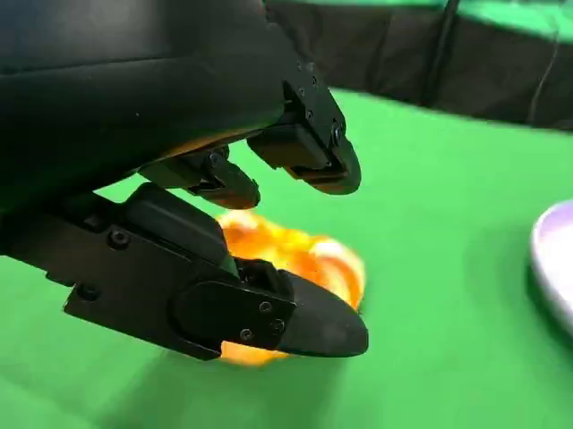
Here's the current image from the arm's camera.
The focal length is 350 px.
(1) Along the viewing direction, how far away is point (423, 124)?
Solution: The z-distance from the camera to point (423, 124) is 17.4 inches.
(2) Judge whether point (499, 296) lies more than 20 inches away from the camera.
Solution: No.
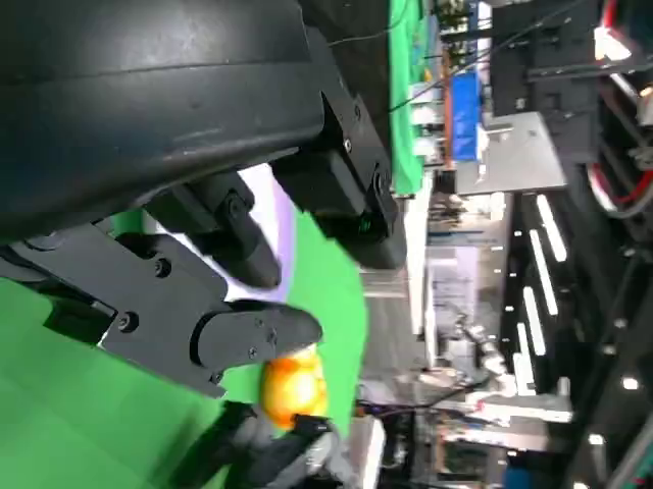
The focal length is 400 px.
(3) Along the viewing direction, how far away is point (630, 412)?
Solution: The z-distance from the camera to point (630, 412) is 169.0 inches.
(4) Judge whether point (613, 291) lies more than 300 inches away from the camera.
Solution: No.
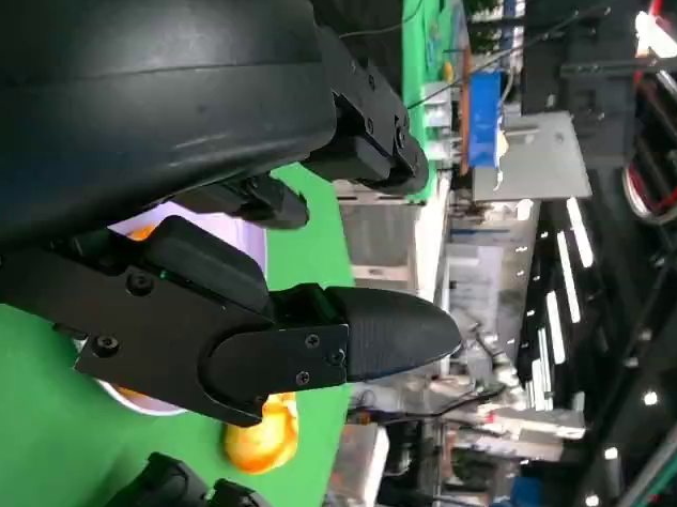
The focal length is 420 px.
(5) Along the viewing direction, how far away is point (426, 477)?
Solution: The z-distance from the camera to point (426, 477) is 112.0 inches.
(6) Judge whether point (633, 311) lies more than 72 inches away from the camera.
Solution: Yes.
